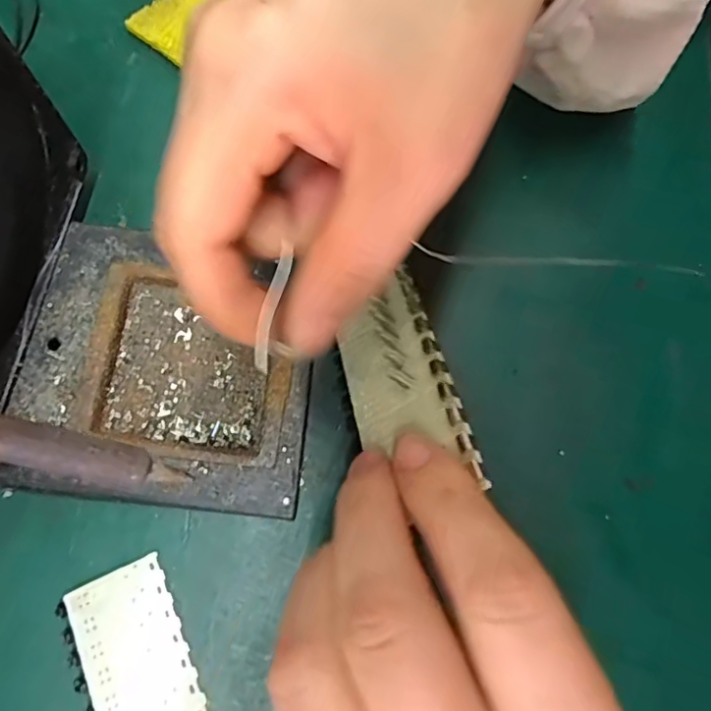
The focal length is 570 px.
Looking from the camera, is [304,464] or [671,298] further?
[671,298]

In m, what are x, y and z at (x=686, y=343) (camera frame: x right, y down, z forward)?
(0.133, -0.007, 0.236)

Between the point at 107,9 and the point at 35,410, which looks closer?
the point at 35,410

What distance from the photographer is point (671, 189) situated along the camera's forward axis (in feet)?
0.817

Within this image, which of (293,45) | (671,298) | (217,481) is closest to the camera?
(293,45)

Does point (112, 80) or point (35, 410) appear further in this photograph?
point (112, 80)

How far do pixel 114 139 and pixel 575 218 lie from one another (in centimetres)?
20.7

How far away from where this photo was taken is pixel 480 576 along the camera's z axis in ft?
0.390

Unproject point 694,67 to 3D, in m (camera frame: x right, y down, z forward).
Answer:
(0.154, -0.133, 0.251)

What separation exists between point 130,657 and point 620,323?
22.0cm

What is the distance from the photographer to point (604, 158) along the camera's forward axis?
250 millimetres

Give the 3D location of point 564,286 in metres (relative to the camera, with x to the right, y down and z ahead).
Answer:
(0.088, -0.032, 0.244)

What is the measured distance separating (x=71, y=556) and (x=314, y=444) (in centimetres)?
9.4

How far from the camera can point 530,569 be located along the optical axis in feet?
0.397

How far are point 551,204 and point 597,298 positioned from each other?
45 millimetres

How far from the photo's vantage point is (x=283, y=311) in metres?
0.147

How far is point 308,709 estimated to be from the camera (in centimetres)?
11.3

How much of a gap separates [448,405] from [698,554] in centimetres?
13.5

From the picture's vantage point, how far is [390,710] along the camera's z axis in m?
0.111

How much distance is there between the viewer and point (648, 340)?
237 mm

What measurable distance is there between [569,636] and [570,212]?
0.603 ft

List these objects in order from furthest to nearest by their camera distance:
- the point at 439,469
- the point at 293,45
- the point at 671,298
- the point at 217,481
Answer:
the point at 671,298 > the point at 217,481 > the point at 439,469 > the point at 293,45

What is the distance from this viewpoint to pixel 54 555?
0.206m
